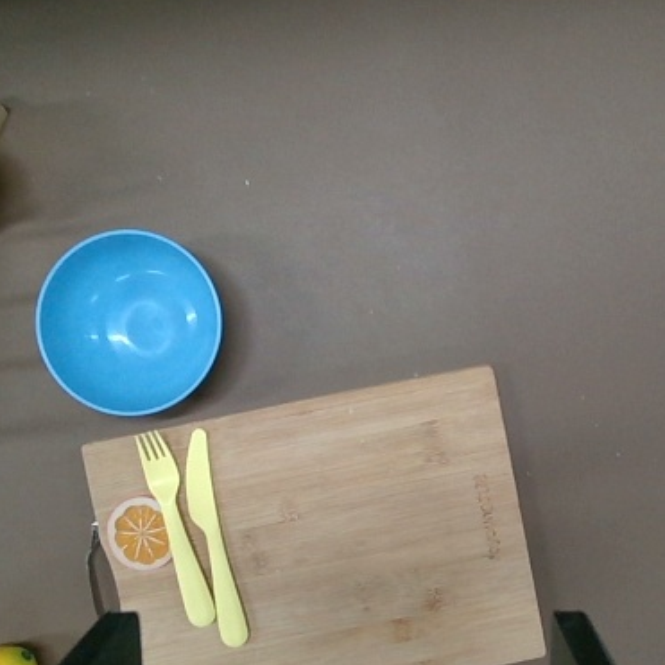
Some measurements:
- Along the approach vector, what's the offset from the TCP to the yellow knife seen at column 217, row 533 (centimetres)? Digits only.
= 37.1
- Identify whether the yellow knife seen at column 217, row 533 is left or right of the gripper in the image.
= left
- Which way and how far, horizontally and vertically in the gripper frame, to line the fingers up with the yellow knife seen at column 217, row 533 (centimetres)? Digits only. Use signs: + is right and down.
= [-12.6, 10.3]
